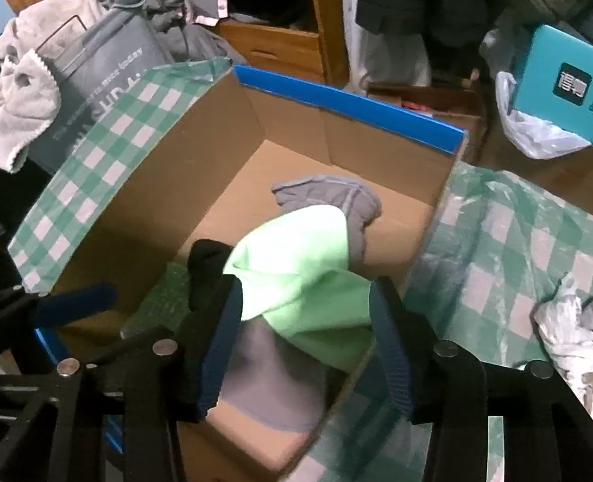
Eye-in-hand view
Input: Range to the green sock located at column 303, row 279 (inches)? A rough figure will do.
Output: Maybe 9 inches.
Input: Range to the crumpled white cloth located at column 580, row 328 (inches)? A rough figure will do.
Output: Maybe 8 inches.
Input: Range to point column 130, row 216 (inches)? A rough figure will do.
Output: Maybe 11 inches.
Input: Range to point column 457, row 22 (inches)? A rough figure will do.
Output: Maybe 15 inches.
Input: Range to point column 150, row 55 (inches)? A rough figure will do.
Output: Maybe 20 inches.
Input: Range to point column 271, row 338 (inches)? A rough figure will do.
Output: Maybe 9 inches.
